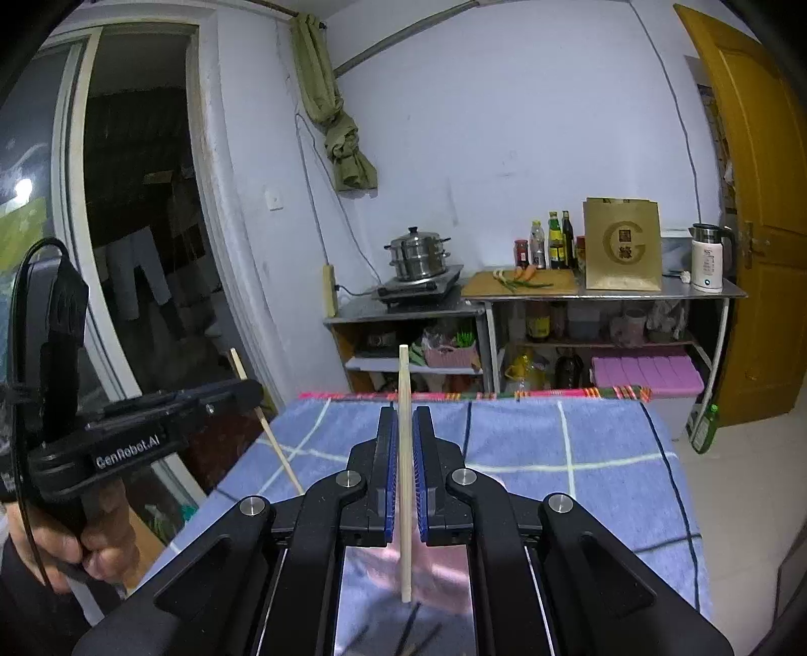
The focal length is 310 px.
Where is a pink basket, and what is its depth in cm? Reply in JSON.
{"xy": [447, 356], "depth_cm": 127.1}
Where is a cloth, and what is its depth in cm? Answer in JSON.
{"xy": [323, 103], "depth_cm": 117.6}
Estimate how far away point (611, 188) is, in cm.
105.8
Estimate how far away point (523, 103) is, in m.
1.051
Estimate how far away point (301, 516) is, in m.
0.063
